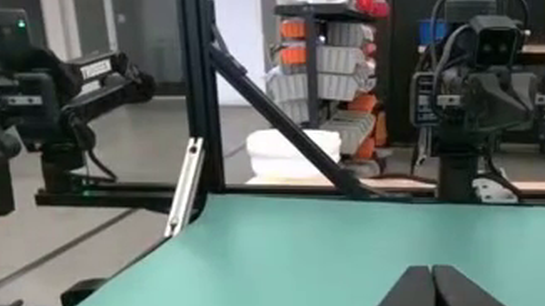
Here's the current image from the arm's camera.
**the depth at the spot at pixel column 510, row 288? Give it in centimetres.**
Approximately 48.9 cm.

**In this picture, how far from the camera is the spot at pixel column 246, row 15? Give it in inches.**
Somewhere near 212.4 in.

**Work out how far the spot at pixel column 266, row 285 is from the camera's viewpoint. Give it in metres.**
The camera is 0.548 m from the spot at pixel column 266, row 285.

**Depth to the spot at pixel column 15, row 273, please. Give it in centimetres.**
That's 271.0 cm.

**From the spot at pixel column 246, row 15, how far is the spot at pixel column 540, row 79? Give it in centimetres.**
It comes to 501.7 cm.

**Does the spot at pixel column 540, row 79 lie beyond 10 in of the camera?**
Yes.

